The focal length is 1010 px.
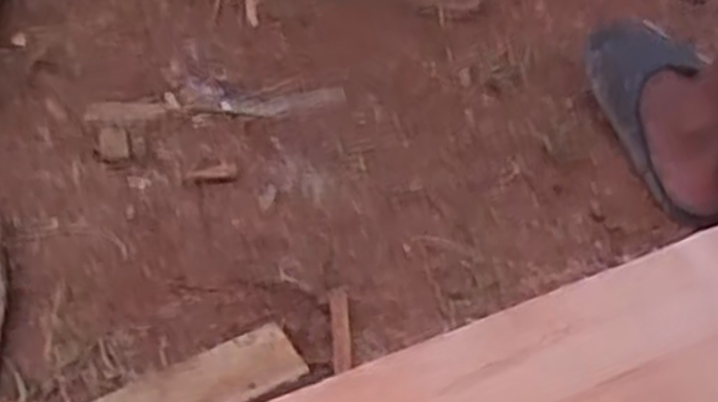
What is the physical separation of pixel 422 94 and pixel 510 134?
0.12m

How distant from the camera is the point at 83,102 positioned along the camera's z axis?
1.01m

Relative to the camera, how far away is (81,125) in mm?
985

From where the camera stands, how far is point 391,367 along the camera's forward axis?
0.48m

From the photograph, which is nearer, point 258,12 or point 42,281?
point 42,281

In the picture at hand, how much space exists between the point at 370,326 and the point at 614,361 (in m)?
0.31

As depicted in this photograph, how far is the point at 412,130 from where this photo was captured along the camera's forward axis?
40.00 inches

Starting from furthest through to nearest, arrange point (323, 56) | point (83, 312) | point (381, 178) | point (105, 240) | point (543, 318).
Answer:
point (323, 56), point (381, 178), point (105, 240), point (83, 312), point (543, 318)

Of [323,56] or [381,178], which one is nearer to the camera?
[381,178]

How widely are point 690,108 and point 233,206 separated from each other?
396 millimetres

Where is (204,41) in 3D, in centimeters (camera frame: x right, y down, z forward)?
(-16.2, -16.7, 107.3)

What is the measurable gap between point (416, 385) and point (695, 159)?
0.45 metres

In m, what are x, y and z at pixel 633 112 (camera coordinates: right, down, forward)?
(0.261, -0.084, 0.953)

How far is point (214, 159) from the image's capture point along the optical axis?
3.030 feet

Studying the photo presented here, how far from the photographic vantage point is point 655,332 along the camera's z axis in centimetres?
51.5

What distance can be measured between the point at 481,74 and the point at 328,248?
0.970ft

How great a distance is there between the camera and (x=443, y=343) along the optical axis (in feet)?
1.64

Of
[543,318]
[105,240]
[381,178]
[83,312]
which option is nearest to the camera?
[543,318]

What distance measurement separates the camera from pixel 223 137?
960mm

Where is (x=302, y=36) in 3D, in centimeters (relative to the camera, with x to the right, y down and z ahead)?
(-6.1, -18.0, 110.8)

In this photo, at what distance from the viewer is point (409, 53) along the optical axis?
3.657 ft

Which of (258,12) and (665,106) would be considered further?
(258,12)

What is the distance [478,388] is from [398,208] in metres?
0.43
